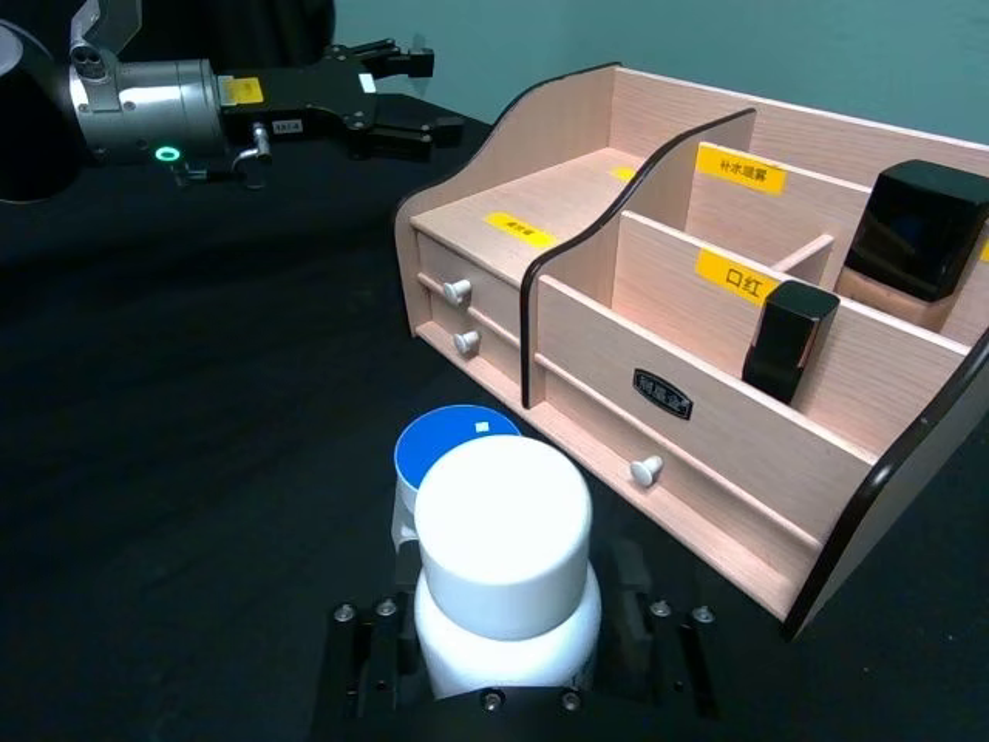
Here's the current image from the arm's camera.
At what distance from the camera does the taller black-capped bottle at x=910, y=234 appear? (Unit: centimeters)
22.4

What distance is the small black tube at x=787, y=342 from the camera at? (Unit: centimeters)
21.1

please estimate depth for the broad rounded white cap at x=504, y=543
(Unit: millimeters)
113

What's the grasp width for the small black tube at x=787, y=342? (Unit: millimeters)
20

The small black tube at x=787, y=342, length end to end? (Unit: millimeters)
42

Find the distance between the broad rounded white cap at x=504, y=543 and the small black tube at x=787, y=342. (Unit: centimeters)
14.7

